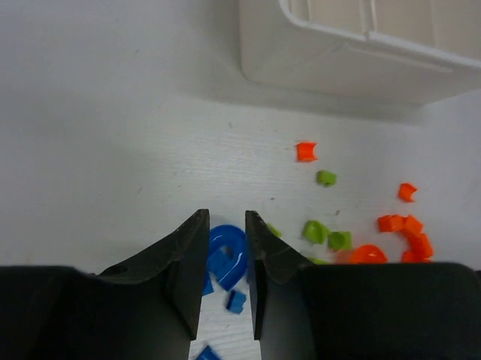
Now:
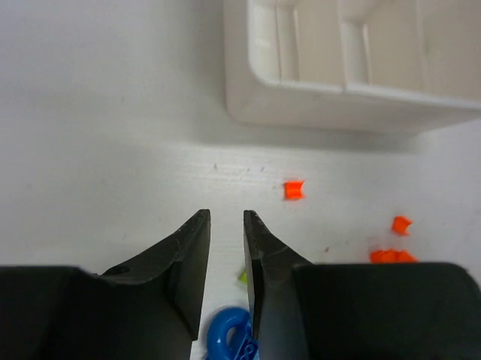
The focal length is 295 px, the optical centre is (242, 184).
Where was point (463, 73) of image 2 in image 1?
[468, 42]
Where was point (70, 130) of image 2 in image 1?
[82, 79]
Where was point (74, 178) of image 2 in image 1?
[86, 129]
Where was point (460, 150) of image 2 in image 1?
[460, 123]
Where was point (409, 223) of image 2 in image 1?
[414, 189]
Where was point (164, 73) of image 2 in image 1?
[178, 28]
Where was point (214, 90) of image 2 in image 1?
[228, 48]
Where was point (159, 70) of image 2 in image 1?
[173, 25]
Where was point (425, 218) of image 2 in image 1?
[428, 187]
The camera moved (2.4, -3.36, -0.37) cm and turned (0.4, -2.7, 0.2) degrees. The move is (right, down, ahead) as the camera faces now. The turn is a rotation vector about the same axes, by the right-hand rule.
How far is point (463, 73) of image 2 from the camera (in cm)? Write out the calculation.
Same point in image 1: (468, 42)
Lens distortion: small
Corrected for the turn = (468, 42) rotated by (-0.4, 2.7, -0.2) degrees = (490, 38)
Shift in y = 38 - 73 = -35 px
Pixels from centre = 38 - 184 = -146 px
Depth = (focal length × move down - pixels from centre × move ahead) / shift = (295 × (-3.36) - (-146) × (-0.37)) / (-35) = (-991.2 - 54.02) / (-35) = -1045.22 / (-35) = 29.9 cm
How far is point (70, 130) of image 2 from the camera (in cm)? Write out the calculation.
Same point in image 1: (82, 79)
Lens distortion: small
Corrected for the turn = (82, 79) rotated by (-0.4, 2.7, -0.2) degrees = (100, 84)
Shift in y = 84 - 130 = -46 px
Pixels from centre = 84 - 184 = -100 px
Depth = (focal length × move down - pixels from centre × move ahead) / shift = (295 × (-3.36) - (-100) × (-0.37)) / (-46) = (-991.2 - 37) / (-46) = -1028.2 / (-46) = 22.4 cm
